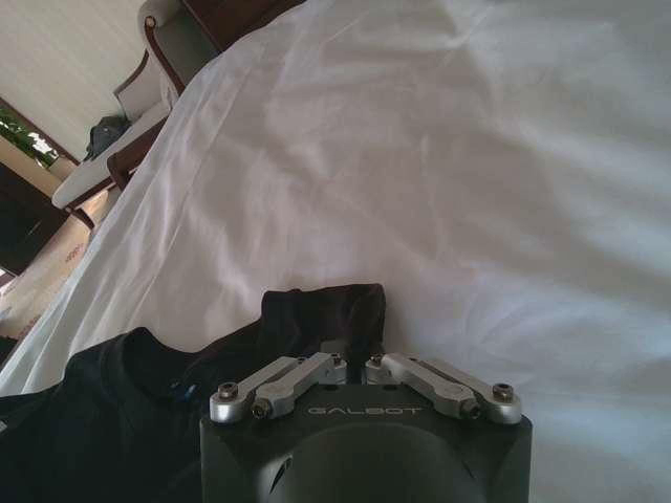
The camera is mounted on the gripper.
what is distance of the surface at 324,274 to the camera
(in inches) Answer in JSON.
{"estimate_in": 11.9}
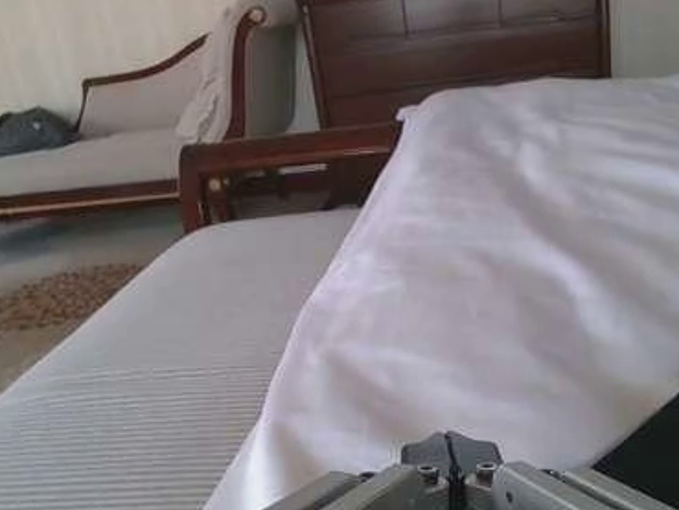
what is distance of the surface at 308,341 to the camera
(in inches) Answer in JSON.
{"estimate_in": 19.9}
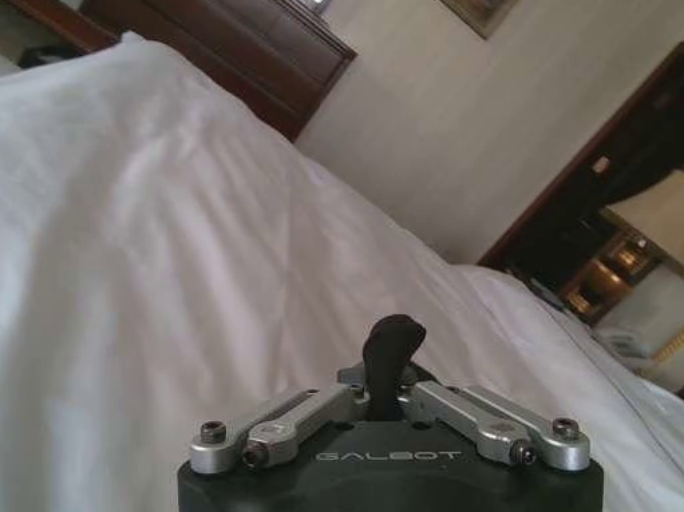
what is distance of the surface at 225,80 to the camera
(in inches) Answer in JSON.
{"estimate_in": 101.3}
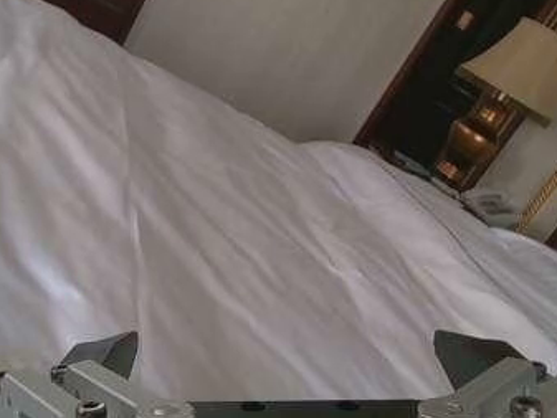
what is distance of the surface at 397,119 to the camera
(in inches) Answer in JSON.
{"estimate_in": 156.1}
